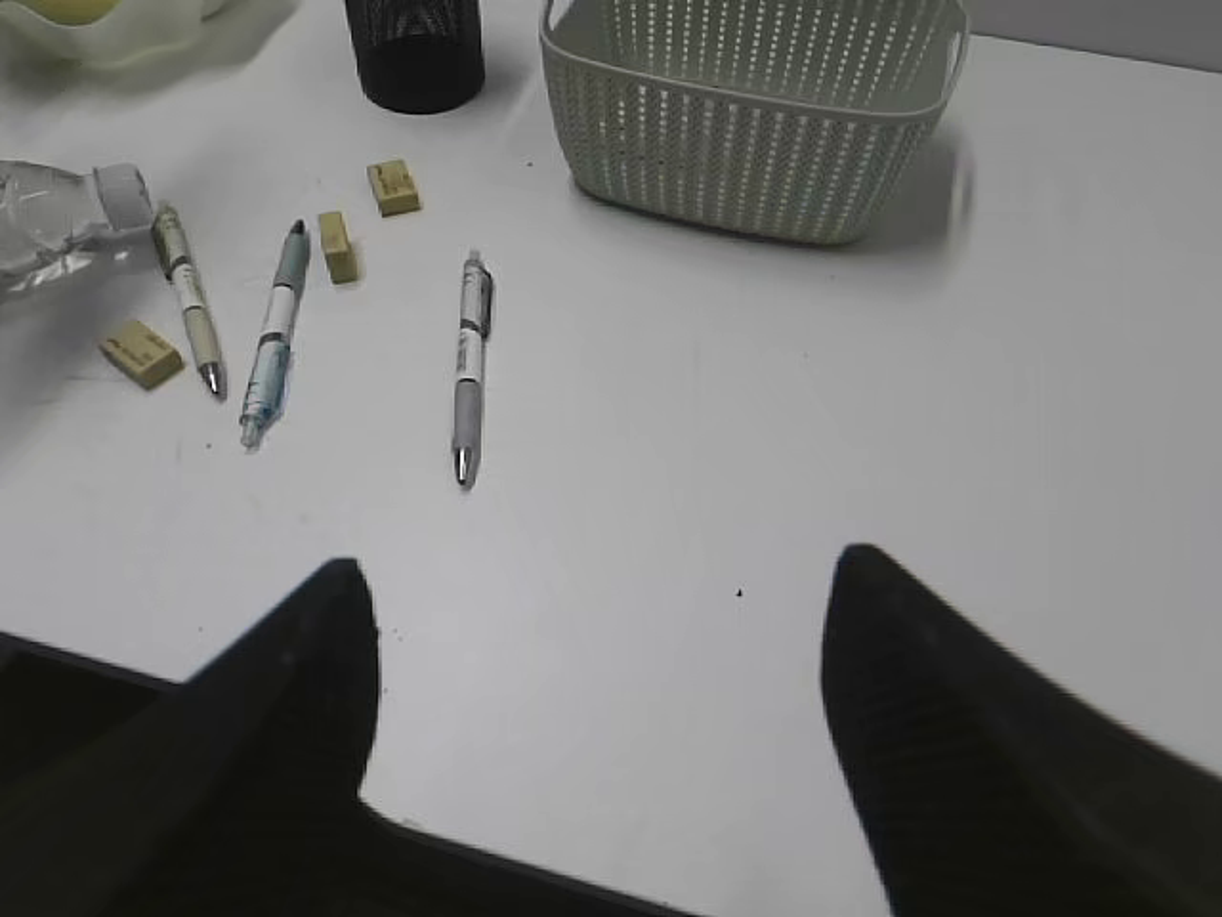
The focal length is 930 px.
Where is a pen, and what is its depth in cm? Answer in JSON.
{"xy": [270, 373], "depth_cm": 43.5}
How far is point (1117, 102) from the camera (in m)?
0.593
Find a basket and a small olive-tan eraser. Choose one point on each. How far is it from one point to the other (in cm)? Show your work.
Basket: pixel (774, 119), depth ≈ 43.5 cm
Small olive-tan eraser: pixel (146, 358), depth ≈ 42.9 cm
Offset across the image ≈ 30.8 cm
Depth offset = 43.5 − 42.9 = 0.6 cm
Total distance = √(offset across the image² + depth offset²) = √(30.8² + 0.6²) = 30.8 cm
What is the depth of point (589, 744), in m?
0.333
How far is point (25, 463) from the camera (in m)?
0.405
